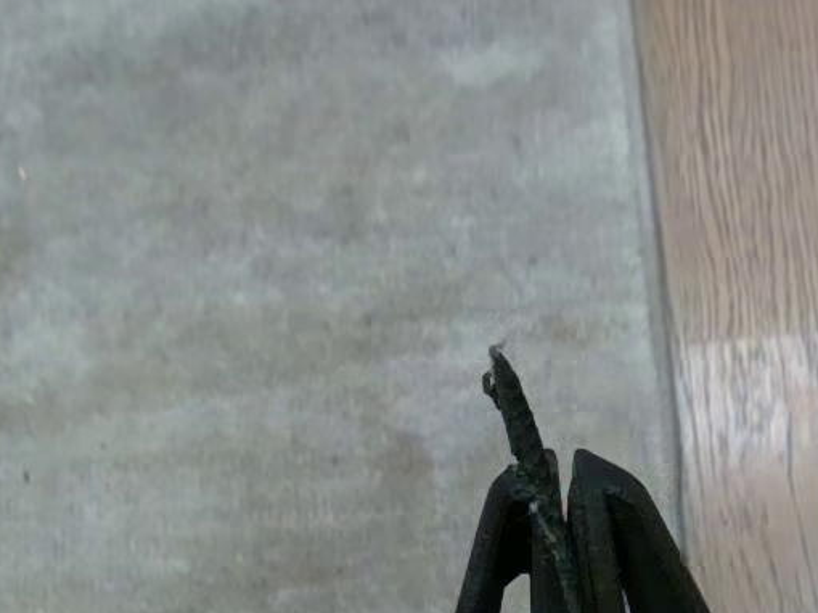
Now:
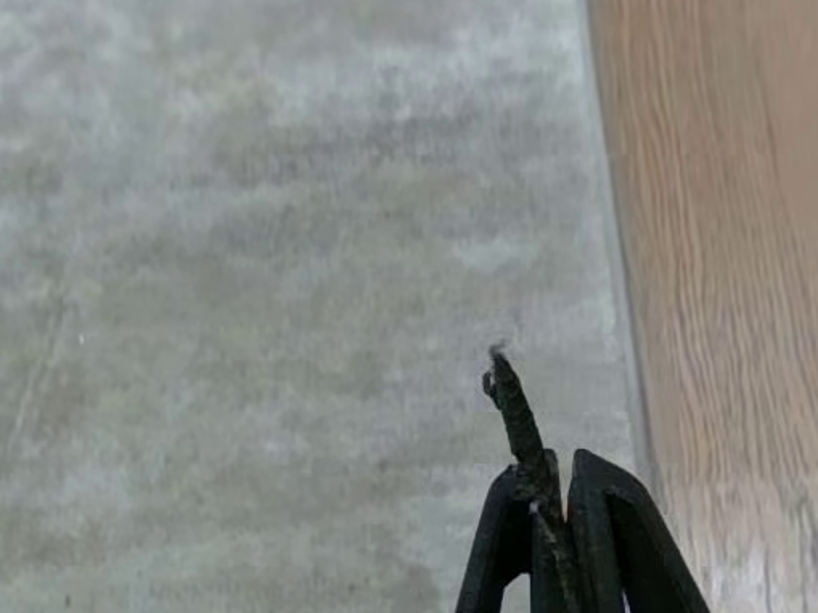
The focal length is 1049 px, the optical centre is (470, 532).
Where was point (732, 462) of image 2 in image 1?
[756, 314]
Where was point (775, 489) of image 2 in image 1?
[803, 345]
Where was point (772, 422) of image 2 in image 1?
[802, 267]
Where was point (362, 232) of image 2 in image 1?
[337, 39]
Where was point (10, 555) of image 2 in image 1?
out of view
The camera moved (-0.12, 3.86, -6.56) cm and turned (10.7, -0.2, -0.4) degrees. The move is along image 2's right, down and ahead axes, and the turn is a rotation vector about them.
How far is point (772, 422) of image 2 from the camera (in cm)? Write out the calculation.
Same point in image 1: (802, 267)
Lens distortion: small
Corrected for the turn = (802, 267) rotated by (-10.7, 0.2, 0.4) degrees = (798, 470)
Shift in y = 470 - 422 = 48 px
Pixels from centre = 470 - 532 = -62 px
Depth = (focal length × move down - pixels from centre × move ahead) / shift = (1049 × 3.86 - (-62) × (-6.56)) / 48 = (4049.14 - 406.72) / 48 = 3642.42 / 48 = 75.9 cm
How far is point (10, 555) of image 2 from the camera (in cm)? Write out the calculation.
Same point in image 1: out of view, so can't triangulate
Estimated depth ≈ 76.0 cm
